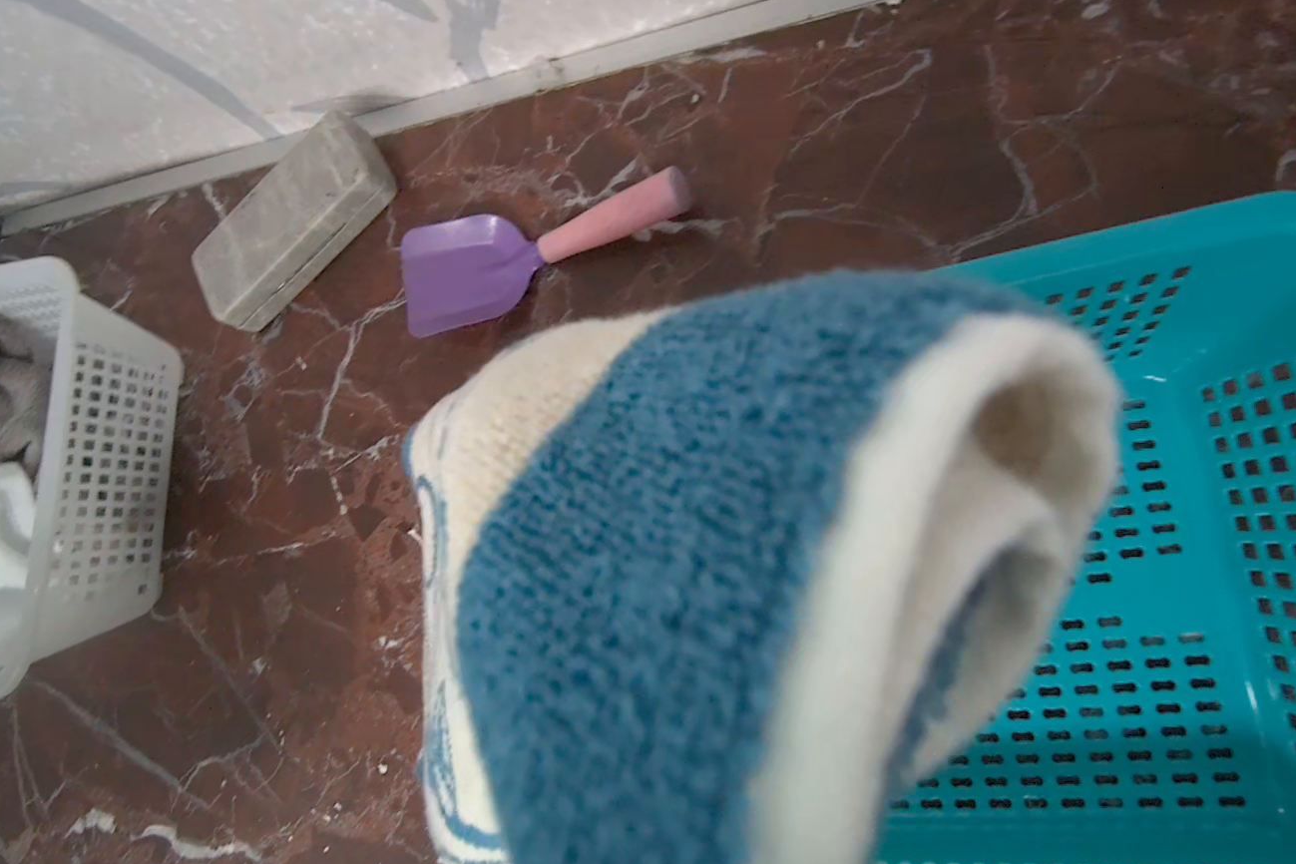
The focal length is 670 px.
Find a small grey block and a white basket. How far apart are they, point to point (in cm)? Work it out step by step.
Small grey block: at (323, 191), depth ≈ 47.3 cm
White basket: at (117, 369), depth ≈ 47.8 cm
Gap in the image plane ≈ 19.0 cm
Depth gap = 47.8 - 47.3 = 0.5 cm
Straight-line distance = √(gap in the image plane² + depth gap²) = √(19.0² + 0.5²) = 19.0 cm
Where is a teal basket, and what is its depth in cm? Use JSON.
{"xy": [1287, 776], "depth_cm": 27.7}
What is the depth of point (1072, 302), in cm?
26.3
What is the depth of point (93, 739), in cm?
51.9
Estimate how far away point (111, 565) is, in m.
0.466
